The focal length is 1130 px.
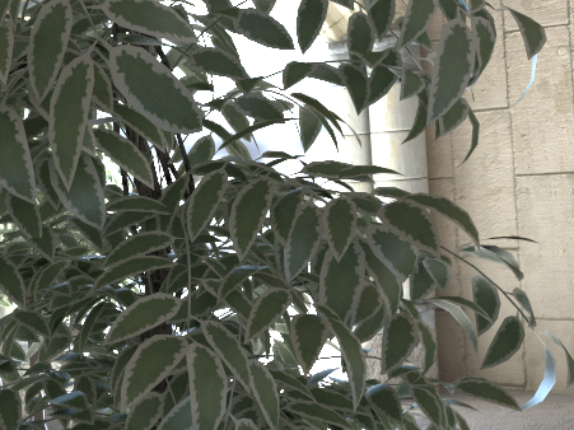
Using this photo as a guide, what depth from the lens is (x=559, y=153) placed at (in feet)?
17.5

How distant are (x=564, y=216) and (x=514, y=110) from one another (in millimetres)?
553

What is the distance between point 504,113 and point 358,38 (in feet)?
14.5

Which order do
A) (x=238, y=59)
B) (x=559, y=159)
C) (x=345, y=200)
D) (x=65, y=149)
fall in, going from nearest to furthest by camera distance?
1. (x=65, y=149)
2. (x=345, y=200)
3. (x=238, y=59)
4. (x=559, y=159)

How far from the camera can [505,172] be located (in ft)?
18.1

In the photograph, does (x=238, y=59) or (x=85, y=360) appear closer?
(x=85, y=360)

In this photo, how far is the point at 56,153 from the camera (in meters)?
0.69

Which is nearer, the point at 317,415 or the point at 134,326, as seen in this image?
the point at 134,326

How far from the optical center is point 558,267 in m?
5.39

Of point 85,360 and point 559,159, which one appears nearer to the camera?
point 85,360

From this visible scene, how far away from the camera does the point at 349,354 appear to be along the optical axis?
71 cm

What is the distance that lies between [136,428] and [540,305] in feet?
15.7

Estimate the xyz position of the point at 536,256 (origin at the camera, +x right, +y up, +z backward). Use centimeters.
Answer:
(117, -20, -545)

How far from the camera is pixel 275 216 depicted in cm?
80

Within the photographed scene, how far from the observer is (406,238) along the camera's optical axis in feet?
2.41

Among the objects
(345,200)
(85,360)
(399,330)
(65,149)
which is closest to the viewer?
(65,149)

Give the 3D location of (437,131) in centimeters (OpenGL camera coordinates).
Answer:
(13, 7, -97)

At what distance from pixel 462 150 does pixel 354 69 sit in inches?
185

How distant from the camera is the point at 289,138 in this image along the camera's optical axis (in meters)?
7.26

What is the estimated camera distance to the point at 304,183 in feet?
3.94

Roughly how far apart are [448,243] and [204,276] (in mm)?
4942

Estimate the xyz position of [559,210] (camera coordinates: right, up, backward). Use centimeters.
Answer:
(125, 2, -537)
